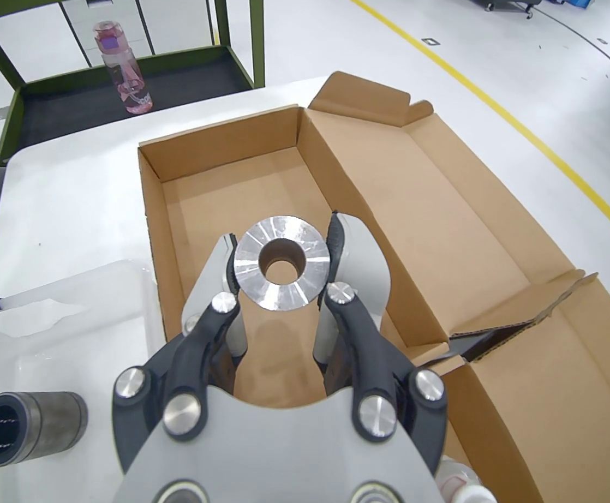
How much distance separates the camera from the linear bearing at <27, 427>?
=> 166 mm
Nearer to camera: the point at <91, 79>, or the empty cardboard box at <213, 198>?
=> the empty cardboard box at <213, 198>
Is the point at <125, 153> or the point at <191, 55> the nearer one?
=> the point at <125, 153>
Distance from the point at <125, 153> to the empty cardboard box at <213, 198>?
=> 172 mm
